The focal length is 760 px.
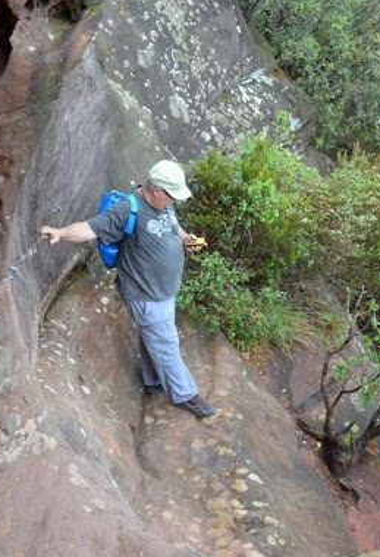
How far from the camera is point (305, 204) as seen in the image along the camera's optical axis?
23.5 ft

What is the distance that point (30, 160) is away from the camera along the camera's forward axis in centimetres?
438

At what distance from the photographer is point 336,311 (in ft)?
27.3

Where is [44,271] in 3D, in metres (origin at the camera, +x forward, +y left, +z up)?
(5.35, 1.03, 0.05)

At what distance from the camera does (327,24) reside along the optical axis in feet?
35.1

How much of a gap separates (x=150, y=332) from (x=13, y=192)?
172 cm

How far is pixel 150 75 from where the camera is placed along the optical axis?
7929mm

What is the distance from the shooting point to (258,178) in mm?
6926

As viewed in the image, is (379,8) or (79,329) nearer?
(79,329)

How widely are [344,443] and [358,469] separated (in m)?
0.36

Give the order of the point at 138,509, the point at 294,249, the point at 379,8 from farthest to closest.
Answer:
1. the point at 379,8
2. the point at 294,249
3. the point at 138,509

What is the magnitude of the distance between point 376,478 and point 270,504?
6.87 feet

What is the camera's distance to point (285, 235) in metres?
7.29

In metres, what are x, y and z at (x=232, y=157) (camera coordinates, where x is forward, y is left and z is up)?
(7.38, -0.42, 1.19)

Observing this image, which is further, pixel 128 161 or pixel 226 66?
pixel 226 66

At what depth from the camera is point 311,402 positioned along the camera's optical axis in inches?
289

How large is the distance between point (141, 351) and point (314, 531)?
1.83m

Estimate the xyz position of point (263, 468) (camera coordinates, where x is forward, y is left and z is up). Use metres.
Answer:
(5.87, -0.55, -1.43)

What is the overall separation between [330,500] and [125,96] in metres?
4.05

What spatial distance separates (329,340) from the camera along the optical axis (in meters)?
8.06

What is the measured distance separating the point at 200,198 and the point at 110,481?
3300 mm

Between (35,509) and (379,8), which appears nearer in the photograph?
(35,509)

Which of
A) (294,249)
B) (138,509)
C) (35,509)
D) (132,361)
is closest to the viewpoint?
(35,509)
